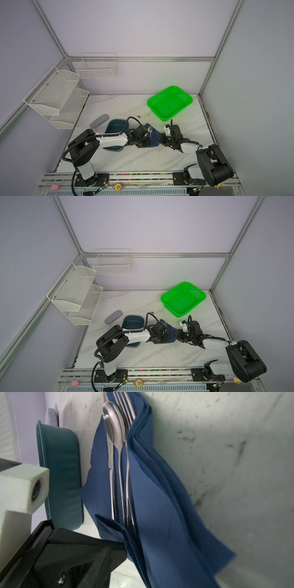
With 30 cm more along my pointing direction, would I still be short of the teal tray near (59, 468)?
nope

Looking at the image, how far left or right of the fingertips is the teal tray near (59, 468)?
left by 14.0 cm

